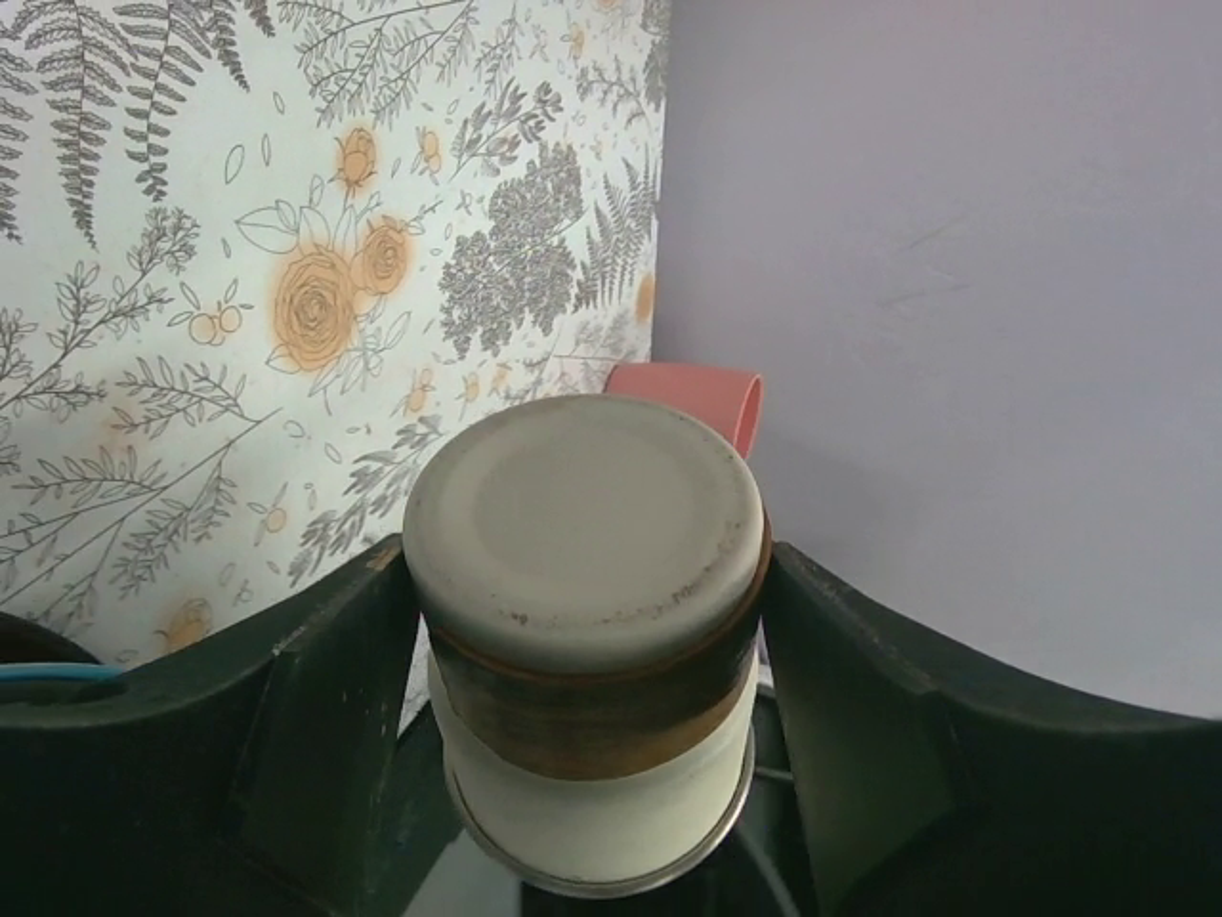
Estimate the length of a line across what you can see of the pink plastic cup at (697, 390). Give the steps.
Physical size ≈ 10.2 cm
Opposite edges: (640, 363), (759, 419)
Size in the image = sqrt((759 - 640)^2 + (419 - 363)^2) = 132 px
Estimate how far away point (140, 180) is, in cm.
19.5
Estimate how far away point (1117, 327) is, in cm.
53.2
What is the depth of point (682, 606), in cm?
11.6
